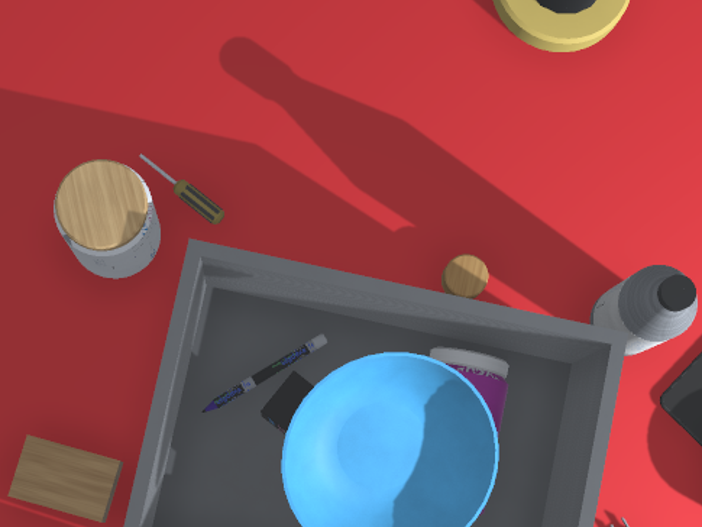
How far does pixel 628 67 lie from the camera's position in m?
1.540

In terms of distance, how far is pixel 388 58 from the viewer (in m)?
1.526

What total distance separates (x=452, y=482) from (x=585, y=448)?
118mm

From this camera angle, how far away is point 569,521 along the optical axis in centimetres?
133.4

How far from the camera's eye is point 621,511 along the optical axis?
146.8 centimetres

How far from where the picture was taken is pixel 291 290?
1394mm

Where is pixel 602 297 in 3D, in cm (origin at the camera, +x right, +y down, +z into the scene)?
(23.7, 3.2, 146.7)

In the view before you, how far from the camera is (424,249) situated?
1.497 meters

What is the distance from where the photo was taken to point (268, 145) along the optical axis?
1504mm

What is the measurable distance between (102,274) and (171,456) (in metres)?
0.181

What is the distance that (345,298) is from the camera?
1.379m

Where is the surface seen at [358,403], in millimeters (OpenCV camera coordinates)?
(6, 118, 1321)

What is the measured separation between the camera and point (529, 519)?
57.42 inches

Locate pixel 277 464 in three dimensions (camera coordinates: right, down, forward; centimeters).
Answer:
(-6.9, 18.7, 145.2)
